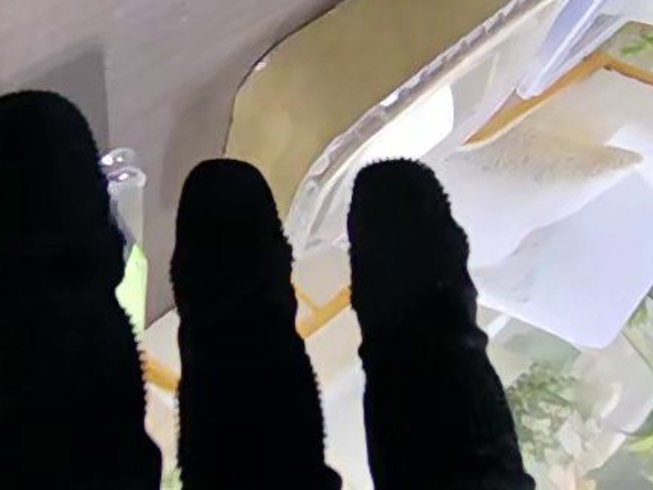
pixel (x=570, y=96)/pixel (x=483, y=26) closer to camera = pixel (x=483, y=26)
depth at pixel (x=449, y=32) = 36.1 centimeters
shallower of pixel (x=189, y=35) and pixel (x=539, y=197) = pixel (x=189, y=35)
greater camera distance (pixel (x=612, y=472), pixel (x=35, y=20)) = pixel (x=612, y=472)
